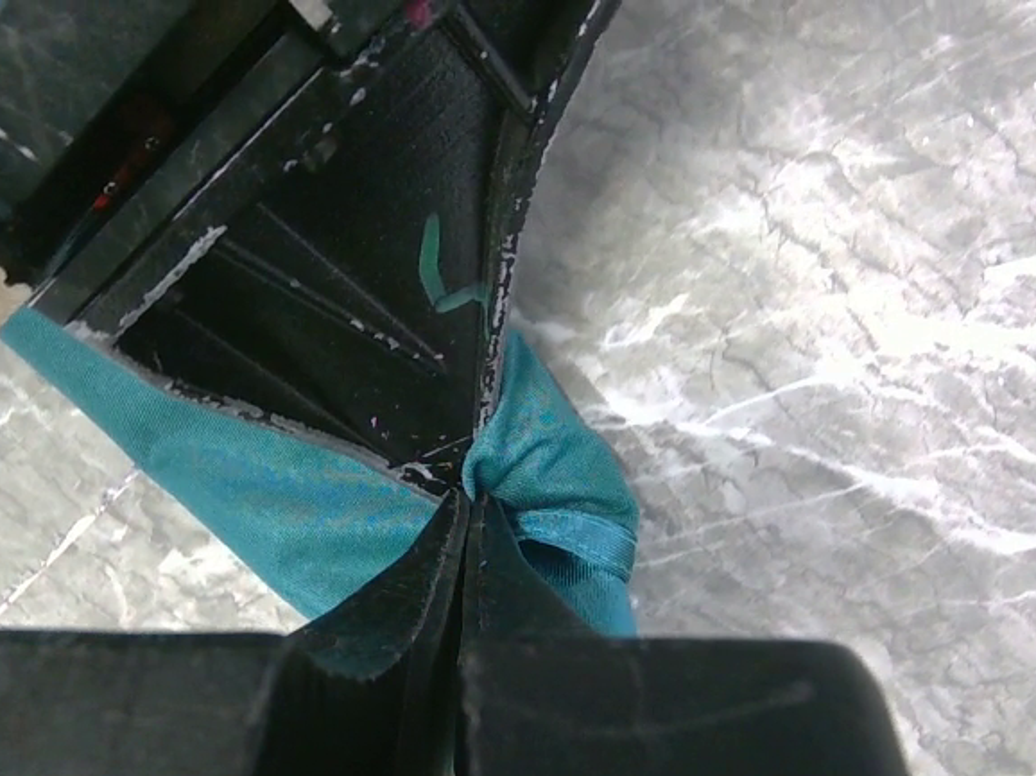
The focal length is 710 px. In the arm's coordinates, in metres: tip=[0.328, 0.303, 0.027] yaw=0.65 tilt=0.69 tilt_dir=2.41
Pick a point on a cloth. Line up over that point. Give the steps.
Cloth: at (309, 515)
Going straight down, the gripper lands at: (483, 493)
Error right in the picture ≈ -0.039 m
Error up in the picture ≈ -0.004 m
Picture right, in the arm's axes = (cos(yaw), sin(yaw)) = (cos(0.65), sin(0.65)) = (0.796, 0.605)
Picture up, in the arm's axes = (-sin(yaw), cos(yaw)) = (-0.605, 0.796)
Move = error right × picture right + error up × picture up = -0.039 × (0.796, 0.605) + (-0.004) × (-0.605, 0.796) = (-0.029, -0.027) m
Target = tip + move = (0.328, 0.303) + (-0.029, -0.027) = (0.299, 0.276) m
Distance to move = √((-0.029)² + (-0.027)²) = 0.040 m
Lined up before moving (within 0.02 m)? 0.040 ≥ 0.02, so no
